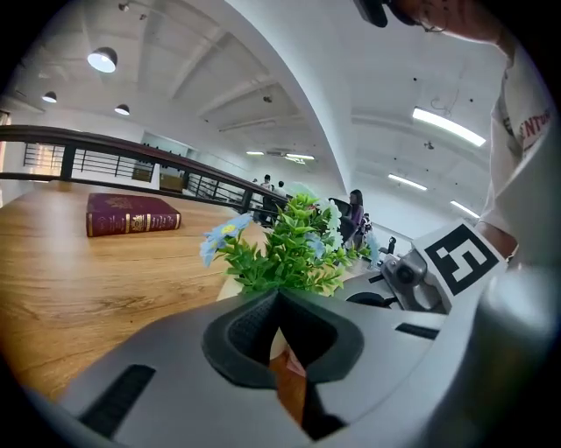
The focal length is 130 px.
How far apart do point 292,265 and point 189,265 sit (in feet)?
0.634

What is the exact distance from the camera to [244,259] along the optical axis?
0.111 metres

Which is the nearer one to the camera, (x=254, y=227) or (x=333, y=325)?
(x=333, y=325)

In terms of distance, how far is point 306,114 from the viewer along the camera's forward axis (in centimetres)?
134.8

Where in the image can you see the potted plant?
(289,255)

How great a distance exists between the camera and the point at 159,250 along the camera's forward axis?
19.6 cm

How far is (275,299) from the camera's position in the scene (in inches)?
3.68

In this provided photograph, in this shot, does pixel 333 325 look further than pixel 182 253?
No

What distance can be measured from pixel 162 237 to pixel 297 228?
0.297 m

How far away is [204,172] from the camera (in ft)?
2.448

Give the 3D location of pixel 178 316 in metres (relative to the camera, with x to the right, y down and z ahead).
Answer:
(-0.057, 0.053, 0.056)

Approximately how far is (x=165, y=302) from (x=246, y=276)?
12.0 cm

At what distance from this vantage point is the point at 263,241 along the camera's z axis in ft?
1.627

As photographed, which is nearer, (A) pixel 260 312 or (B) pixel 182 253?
(A) pixel 260 312

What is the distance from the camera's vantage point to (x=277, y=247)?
0.386 feet

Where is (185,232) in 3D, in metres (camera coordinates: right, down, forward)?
(-0.244, 0.019, 0.308)

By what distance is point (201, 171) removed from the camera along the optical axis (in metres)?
0.727

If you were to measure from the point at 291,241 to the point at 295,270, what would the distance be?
0.027 meters
